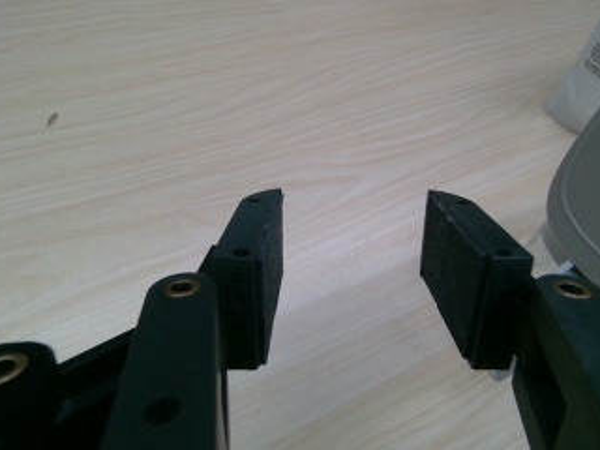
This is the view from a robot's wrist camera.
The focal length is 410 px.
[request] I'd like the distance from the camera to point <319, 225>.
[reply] 27.2 centimeters.
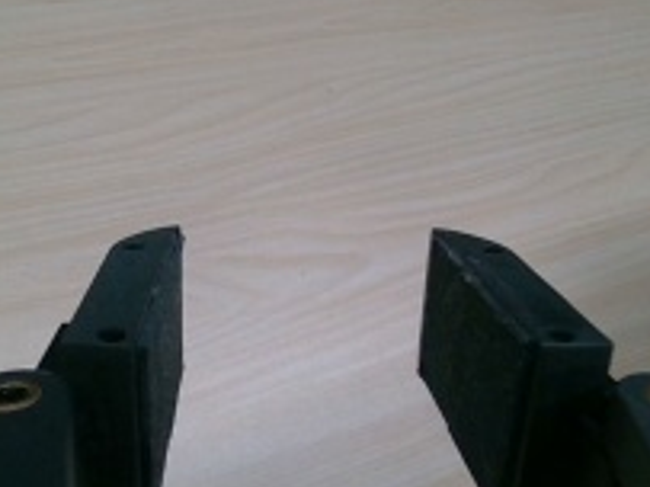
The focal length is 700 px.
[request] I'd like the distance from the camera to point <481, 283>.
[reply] 9.4 centimeters.
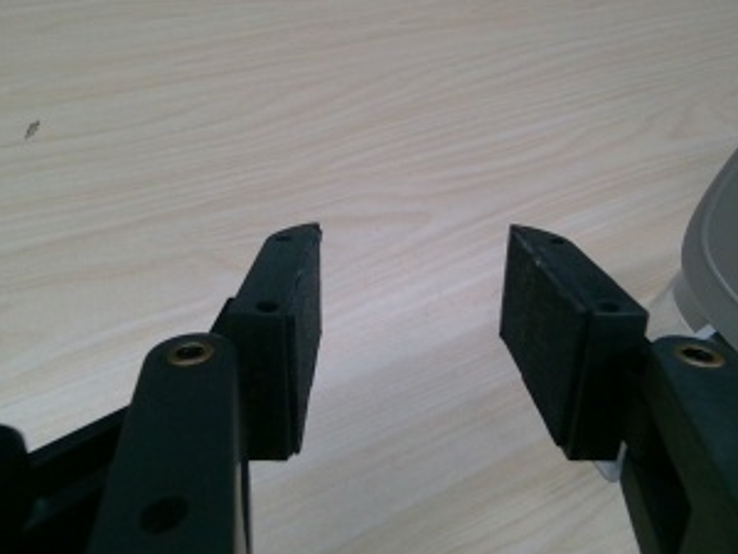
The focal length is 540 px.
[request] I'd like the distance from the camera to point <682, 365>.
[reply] 7.0 centimeters.
